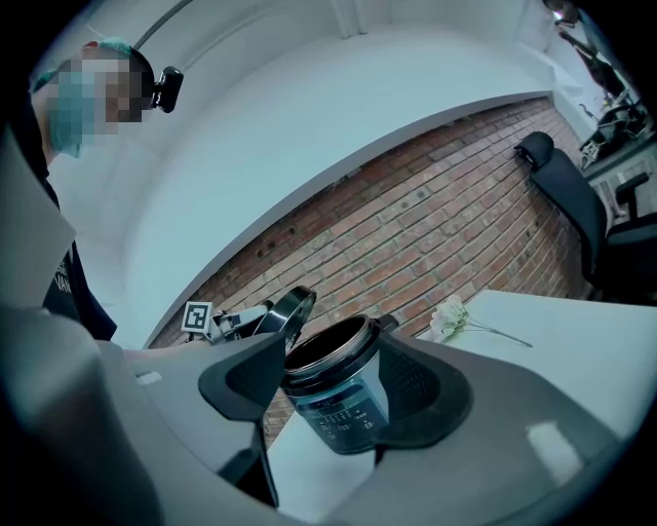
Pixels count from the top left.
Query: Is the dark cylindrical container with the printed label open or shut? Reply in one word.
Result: Open
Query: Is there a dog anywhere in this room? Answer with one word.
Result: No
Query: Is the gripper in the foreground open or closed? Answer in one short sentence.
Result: The gripper is partly open, with its jaws on either side of the dark container.
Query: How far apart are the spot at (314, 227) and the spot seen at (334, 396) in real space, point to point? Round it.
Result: 57cm
